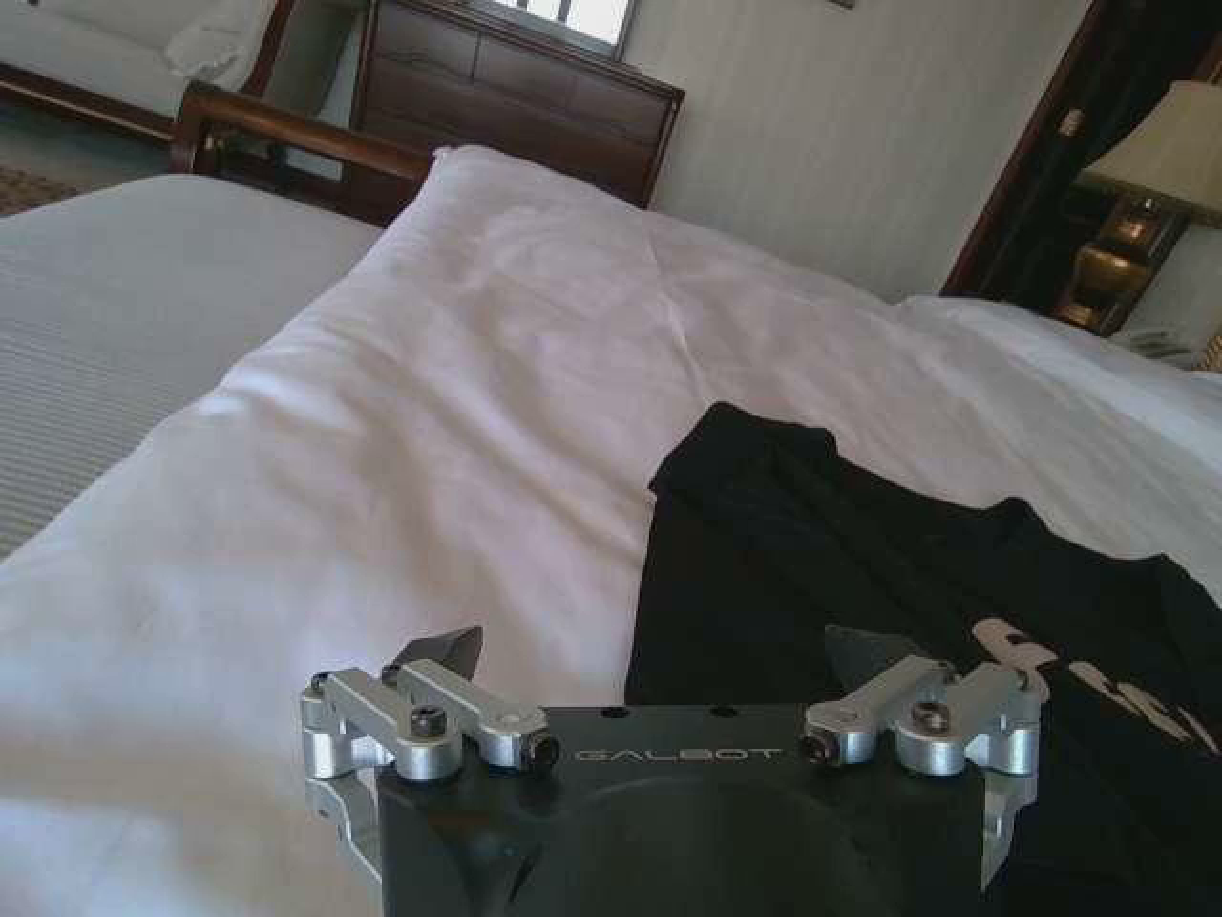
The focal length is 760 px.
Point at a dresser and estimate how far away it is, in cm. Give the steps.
Pixel: (451, 75)
Edge pixels: (363, 54), (666, 138)
Size in the image = √((666 − 363)² + (138 − 54)²) = 314 px
Real size ≈ 109.6 cm
Depth = focal length × real size / size in the image = 760 × 109.6 / 314 = 265.3 cm
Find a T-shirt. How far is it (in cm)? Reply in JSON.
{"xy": [783, 543], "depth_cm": 37.5}
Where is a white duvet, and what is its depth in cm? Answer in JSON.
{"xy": [430, 457], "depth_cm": 37.5}
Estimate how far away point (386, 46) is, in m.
2.565
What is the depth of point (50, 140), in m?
2.613
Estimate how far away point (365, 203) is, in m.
2.854
